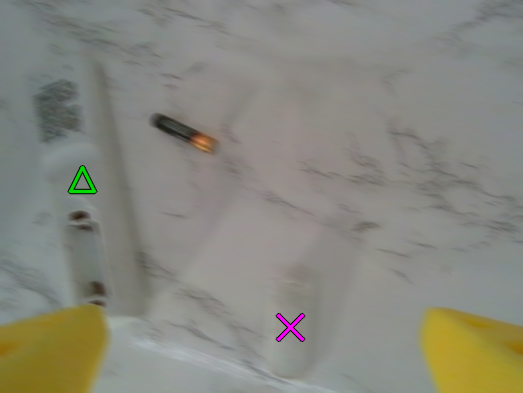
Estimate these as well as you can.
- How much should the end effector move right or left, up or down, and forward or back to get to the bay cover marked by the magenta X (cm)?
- 2 cm to the right; 7 cm down; 7 cm forward
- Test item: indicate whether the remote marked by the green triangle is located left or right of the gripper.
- left
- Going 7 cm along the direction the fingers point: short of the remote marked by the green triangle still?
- yes
